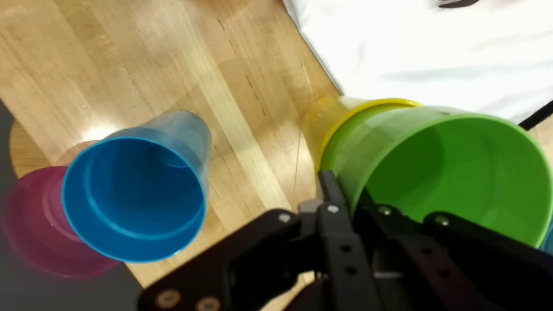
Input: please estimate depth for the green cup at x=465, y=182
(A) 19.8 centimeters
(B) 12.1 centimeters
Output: (A)
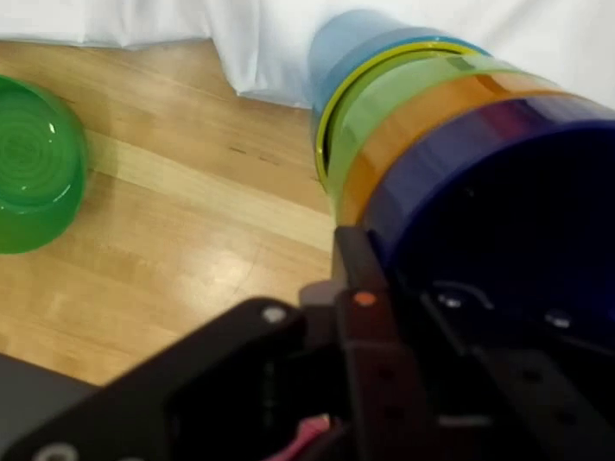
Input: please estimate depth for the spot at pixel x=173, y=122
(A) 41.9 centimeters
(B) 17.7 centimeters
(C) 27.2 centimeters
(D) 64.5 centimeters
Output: (A)
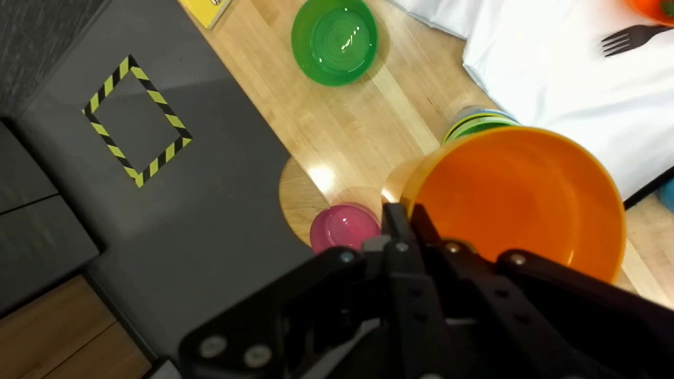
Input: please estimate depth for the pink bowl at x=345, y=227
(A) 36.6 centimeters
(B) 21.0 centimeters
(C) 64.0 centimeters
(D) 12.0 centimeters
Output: (C)
